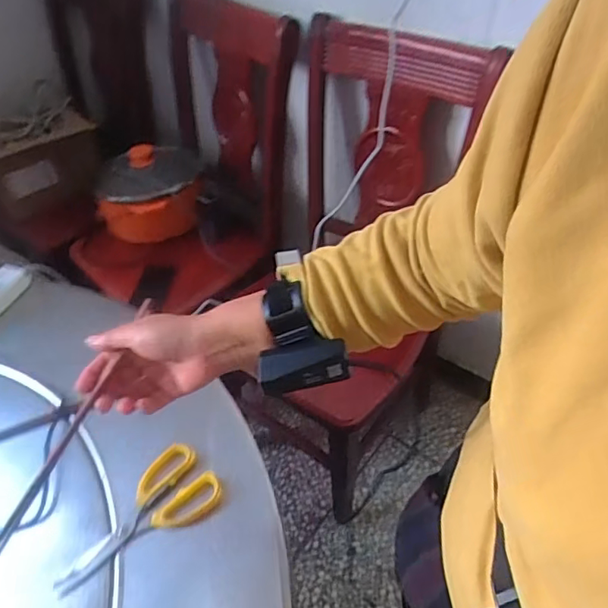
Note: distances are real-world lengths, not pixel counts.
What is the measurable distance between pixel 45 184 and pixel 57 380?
885 millimetres

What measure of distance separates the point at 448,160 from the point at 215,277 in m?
0.620

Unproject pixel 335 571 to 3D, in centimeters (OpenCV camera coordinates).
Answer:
(7.1, 60.0, 124.4)

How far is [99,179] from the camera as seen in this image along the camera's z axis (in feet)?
4.767

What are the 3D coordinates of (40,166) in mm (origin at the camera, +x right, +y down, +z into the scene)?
(-673, -351, 1416)

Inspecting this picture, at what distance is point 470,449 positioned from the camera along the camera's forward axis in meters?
0.500

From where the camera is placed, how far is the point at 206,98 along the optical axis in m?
1.530

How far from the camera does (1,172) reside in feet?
4.744

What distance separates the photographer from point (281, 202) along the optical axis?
1469 millimetres

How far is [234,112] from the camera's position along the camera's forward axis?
133.8 centimetres

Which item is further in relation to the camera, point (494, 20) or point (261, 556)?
point (494, 20)

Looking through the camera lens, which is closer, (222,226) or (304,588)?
(304,588)

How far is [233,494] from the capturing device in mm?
625

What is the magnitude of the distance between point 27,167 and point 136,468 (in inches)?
41.38

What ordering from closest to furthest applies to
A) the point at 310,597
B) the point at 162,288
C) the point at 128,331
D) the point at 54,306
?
the point at 128,331 → the point at 54,306 → the point at 310,597 → the point at 162,288

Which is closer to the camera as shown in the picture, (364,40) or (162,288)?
(364,40)

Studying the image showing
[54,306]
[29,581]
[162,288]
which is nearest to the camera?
[29,581]

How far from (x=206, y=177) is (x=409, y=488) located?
3.096 ft

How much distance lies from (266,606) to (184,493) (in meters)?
0.146

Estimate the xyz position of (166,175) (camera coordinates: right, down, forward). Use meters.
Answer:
(-0.327, -0.305, 1.317)

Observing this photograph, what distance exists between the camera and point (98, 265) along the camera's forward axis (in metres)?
1.389

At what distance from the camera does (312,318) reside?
0.442 meters

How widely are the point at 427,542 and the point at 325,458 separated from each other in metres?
0.638
